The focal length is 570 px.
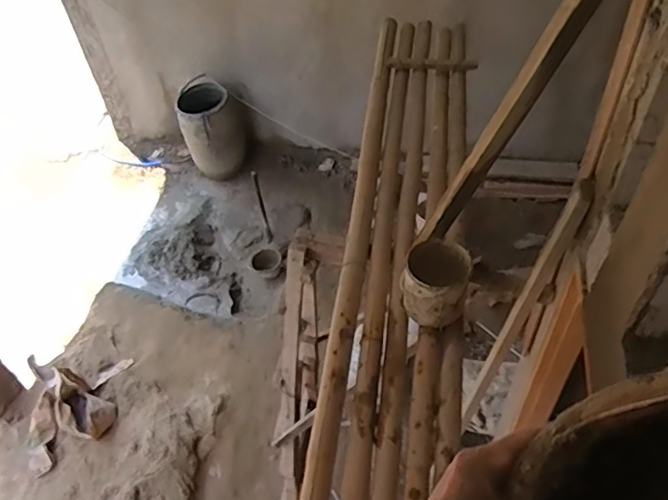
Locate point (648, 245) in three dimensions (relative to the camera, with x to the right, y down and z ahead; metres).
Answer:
(0.587, -0.008, 1.063)

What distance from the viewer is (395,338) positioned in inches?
64.64

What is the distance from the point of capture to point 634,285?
44.04 inches

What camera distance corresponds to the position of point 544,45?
48.31 inches

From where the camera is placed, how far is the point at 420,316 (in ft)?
5.359

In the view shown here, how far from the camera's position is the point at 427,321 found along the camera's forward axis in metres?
1.643

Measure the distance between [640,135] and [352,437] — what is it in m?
0.990

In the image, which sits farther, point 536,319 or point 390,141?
point 390,141

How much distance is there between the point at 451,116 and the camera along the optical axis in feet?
7.833

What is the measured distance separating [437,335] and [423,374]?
123 mm

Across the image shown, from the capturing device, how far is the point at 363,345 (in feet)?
5.430

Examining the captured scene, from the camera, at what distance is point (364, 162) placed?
224.5cm

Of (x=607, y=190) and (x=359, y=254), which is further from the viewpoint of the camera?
(x=359, y=254)

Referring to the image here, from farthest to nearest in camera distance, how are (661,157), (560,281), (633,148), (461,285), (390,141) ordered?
(390,141), (560,281), (461,285), (633,148), (661,157)

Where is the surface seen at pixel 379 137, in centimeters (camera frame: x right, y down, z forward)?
(19.1, -47.7, 241.4)

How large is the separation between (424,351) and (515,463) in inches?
52.11

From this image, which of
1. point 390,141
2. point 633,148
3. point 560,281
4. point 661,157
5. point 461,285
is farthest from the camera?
point 390,141

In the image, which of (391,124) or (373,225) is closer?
(373,225)

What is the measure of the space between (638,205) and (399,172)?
1.420m

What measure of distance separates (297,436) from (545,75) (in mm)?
1959

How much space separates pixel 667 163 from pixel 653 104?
23.8 cm

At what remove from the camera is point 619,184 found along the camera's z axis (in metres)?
1.360

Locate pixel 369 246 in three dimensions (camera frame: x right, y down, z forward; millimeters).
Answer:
(121, -11, 1923)
